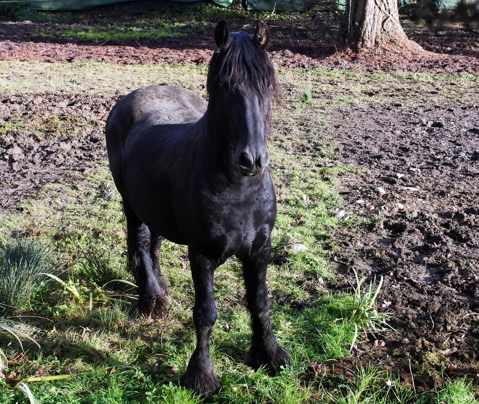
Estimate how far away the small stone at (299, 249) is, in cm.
414.8
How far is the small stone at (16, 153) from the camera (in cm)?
632.8
